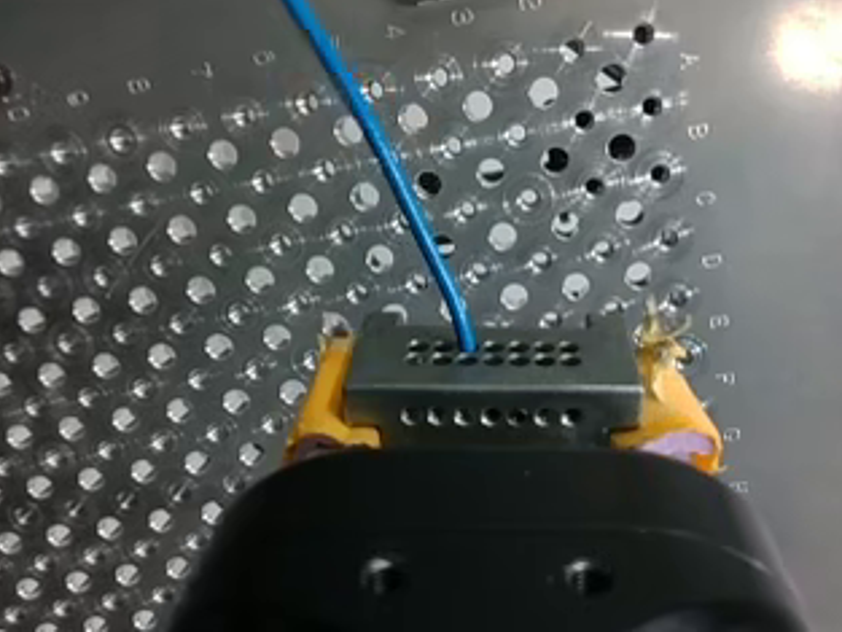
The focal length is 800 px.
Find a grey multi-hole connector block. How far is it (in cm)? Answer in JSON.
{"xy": [544, 388], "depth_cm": 11.7}
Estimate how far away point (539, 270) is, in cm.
26.0
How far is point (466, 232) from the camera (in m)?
0.26
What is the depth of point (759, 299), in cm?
25.9
